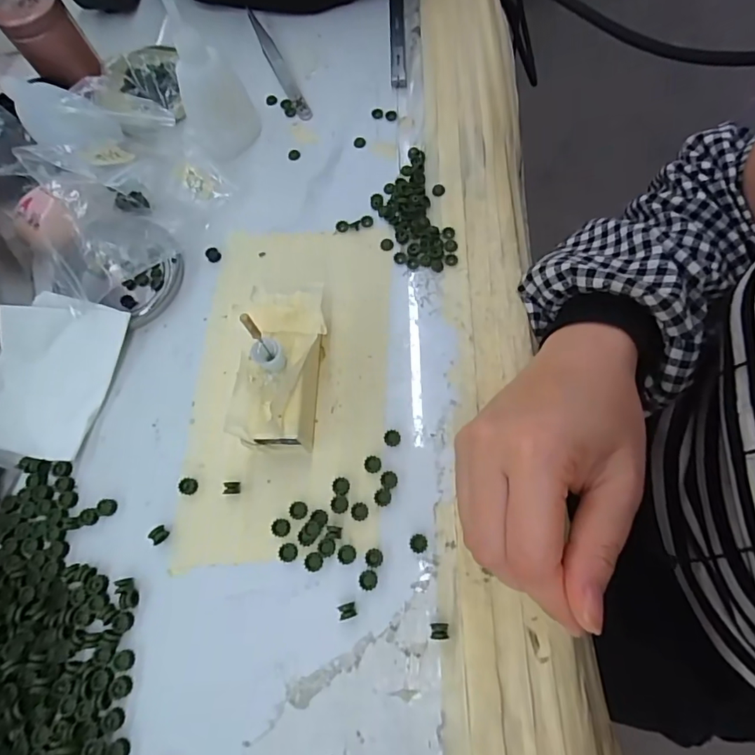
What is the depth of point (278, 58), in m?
0.376
